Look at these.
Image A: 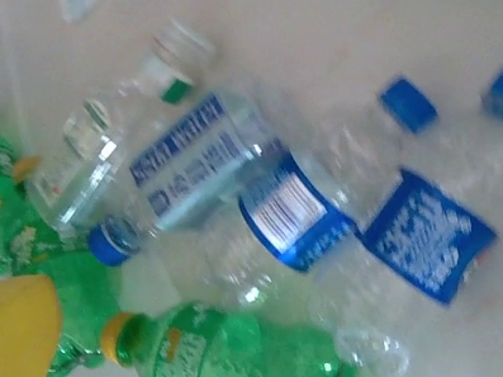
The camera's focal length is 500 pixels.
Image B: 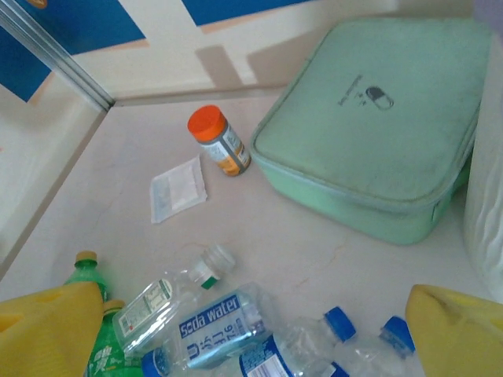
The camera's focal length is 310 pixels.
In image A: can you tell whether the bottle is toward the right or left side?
right
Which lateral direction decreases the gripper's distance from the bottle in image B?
left
